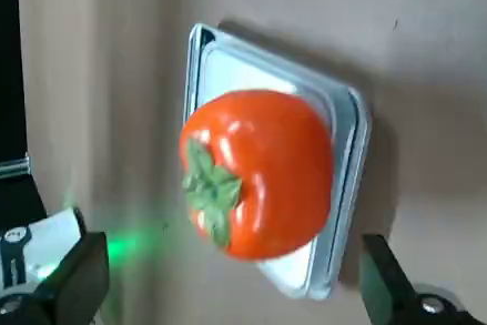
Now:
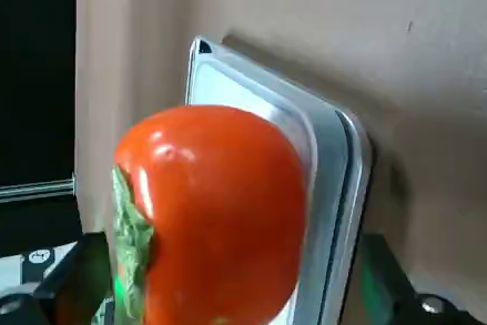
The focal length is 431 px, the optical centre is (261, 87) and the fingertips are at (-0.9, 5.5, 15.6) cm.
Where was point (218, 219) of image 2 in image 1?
[279, 170]
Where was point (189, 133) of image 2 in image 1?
[249, 111]
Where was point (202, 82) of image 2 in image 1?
[214, 66]
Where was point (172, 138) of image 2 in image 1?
[239, 115]
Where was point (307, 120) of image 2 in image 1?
[328, 96]
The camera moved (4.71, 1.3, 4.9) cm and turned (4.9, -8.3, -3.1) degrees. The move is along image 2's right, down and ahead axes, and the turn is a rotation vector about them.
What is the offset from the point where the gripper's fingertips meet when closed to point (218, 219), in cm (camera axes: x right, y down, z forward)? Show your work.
In image 1: (279, 170)
Lens distortion: small
With the camera's turn undone = (279, 170) rotated by (-4.9, 8.3, 3.1) degrees = (338, 213)
Shift in x = 338 - 218 = 120 px
Pixels from centre = 338 - 261 = 77 px
Depth = (focal length * move right - pixels from centre * move ahead) / shift = (431 * 4.71 - 77 * 4.9) / 120 = (2030.01 - 377.3) / 120 = 1652.71 / 120 = 13.8 cm
Right of the camera = (x - centre x) * depth / focal length = (218 - 261) * 13.8 / 431 = -1.4 cm
Down from the camera = (y - centre y) * depth / focal length = (219 - 87) * 13.8 / 431 = 4.2 cm
From the fingertips = (right, down, depth) - fingertips = (-1.4, 4.2, 13.8) - (-0.9, 5.5, 15.6) = (-0.5, -1.3, -1.8) cm
Would the fingertips close on that exact spot? maybe
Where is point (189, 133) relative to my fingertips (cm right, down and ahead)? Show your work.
In image 1: (249, 111)
Lens distortion: small
With the camera's turn undone = (249, 111) rotated by (-4.9, 8.3, 3.1) degrees = (310, 150)
Shift in x = 310 - 189 = 121 px
Pixels from centre = 310 - 261 = 49 px
Depth = (focal length * move right - pixels from centre * move ahead) / shift = (431 * 4.71 - 49 * 4.9) / 121 = (2030.01 - 240.1) / 121 = 1789.91 / 121 = 14.8 cm
Right of the camera = (x - centre x) * depth / focal length = (189 - 261) * 14.8 / 431 = -2.5 cm
Down from the camera = (y - centre y) * depth / focal length = (133 - 87) * 14.8 / 431 = 1.6 cm
From the fingertips = (right, down, depth) - fingertips = (-2.5, 1.6, 14.8) - (-0.9, 5.5, 15.6) = (-1.6, -3.9, -0.8) cm
Would the fingertips close on that exact spot? no
